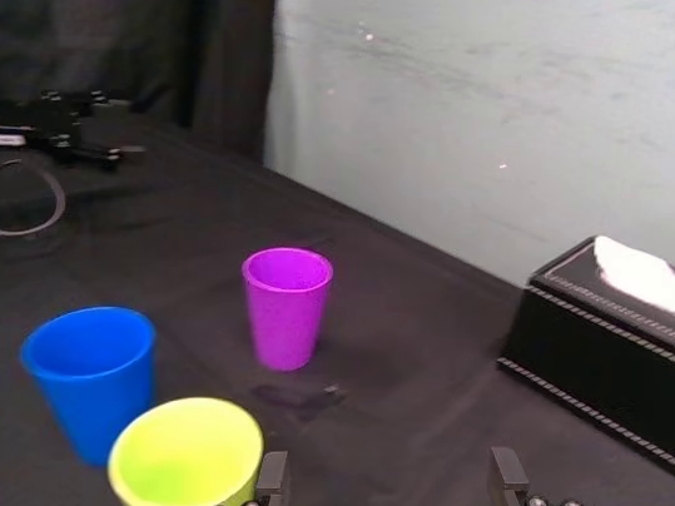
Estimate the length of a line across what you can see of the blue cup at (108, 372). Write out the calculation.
Real size ≈ 6.3 cm
Edge pixels: (50, 409), (154, 345)
Apparent size = √((154 - 50)² + (409 - 345)²) = 122 px
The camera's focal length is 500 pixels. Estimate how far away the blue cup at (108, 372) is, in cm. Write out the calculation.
Depth = focal length · real size / apparent size = 500 · 6.3 / 122 = 25.8 cm
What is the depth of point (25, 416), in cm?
32.4
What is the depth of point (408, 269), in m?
0.551
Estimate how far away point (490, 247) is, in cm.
84.7
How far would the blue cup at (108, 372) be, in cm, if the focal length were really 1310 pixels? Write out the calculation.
Depth = focal length · real size / apparent size = 1310 · 6.3 / 122 = 67.6 cm
